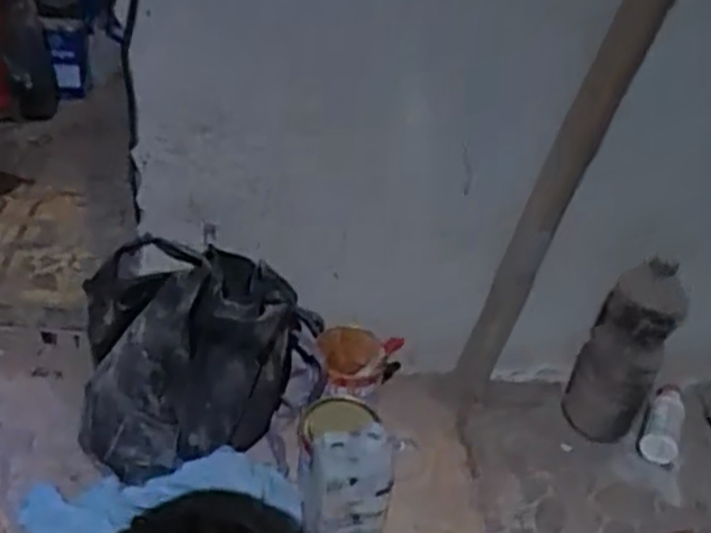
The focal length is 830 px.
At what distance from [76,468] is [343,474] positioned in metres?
0.402

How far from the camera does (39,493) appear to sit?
104.6cm

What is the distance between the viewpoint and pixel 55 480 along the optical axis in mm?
1107

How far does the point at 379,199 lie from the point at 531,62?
0.935 feet

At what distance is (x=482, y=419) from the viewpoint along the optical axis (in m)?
1.240

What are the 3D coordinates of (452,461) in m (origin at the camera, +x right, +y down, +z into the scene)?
(0.139, 0.280, 1.194)

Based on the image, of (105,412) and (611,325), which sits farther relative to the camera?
(611,325)

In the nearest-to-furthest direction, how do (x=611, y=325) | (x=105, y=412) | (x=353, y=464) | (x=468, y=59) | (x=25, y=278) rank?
(x=468, y=59)
(x=353, y=464)
(x=105, y=412)
(x=611, y=325)
(x=25, y=278)

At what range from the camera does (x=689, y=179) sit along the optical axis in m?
1.107

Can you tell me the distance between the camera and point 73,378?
47.87 inches

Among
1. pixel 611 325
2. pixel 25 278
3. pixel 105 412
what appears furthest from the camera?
pixel 25 278

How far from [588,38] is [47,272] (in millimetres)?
951

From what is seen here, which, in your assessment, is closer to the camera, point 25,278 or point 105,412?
point 105,412

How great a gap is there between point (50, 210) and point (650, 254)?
111.2 cm

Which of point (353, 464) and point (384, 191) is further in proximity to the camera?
point (384, 191)

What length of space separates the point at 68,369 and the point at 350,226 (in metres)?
0.472

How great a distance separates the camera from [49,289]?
1367 millimetres

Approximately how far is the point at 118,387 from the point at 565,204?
61.5cm

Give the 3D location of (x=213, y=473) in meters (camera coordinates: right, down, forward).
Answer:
(-0.173, 0.253, 1.010)

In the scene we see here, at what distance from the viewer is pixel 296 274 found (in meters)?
1.259

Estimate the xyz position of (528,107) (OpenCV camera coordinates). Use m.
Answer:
(0.211, -0.193, 1.019)

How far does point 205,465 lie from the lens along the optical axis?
3.345 feet

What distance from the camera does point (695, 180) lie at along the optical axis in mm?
1108
